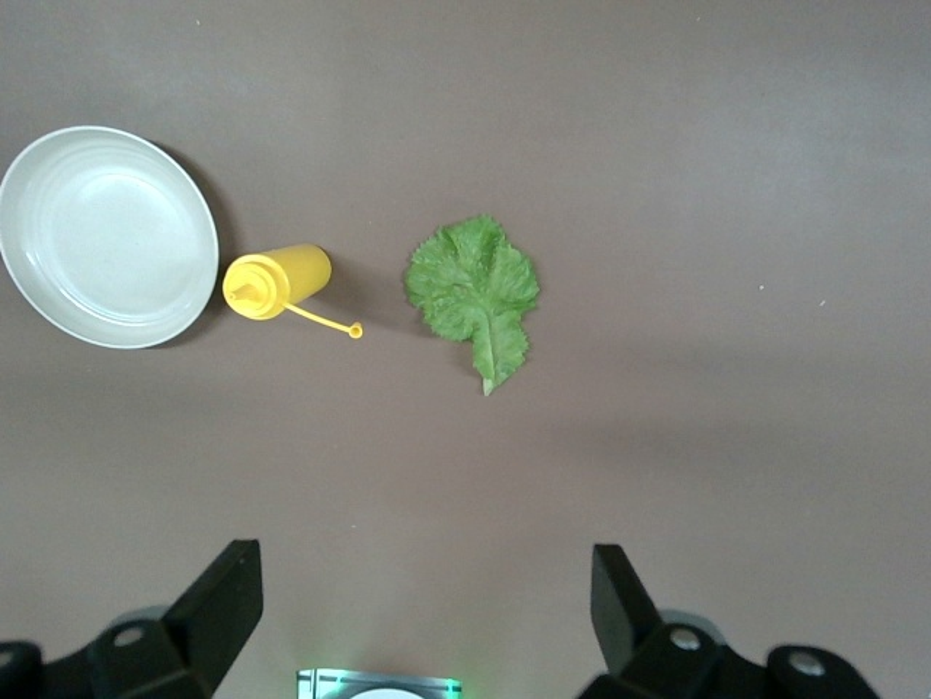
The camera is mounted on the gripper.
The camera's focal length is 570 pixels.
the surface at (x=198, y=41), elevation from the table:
0 cm
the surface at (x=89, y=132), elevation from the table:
2 cm
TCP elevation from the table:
40 cm
